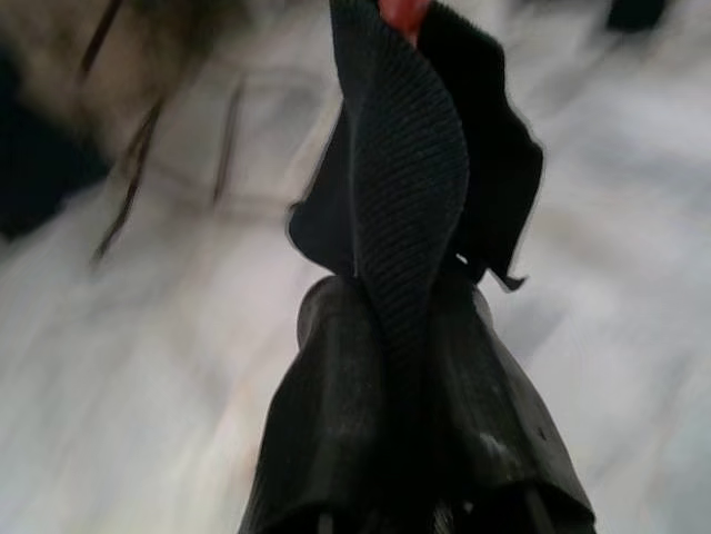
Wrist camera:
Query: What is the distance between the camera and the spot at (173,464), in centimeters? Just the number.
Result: 78.5
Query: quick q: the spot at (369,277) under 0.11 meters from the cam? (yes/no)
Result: Yes.
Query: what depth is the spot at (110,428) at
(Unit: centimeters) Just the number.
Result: 84.5
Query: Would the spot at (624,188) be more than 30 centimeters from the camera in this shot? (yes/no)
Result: Yes.
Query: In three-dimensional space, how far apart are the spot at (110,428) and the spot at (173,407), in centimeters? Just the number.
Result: 13.4
